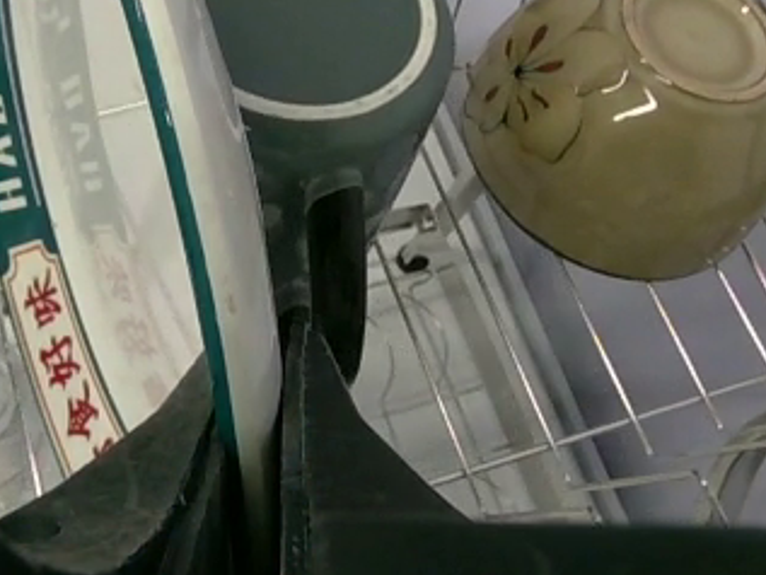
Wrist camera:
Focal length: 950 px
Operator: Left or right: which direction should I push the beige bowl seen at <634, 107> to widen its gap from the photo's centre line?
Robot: right
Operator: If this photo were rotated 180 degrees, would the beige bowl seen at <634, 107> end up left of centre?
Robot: yes
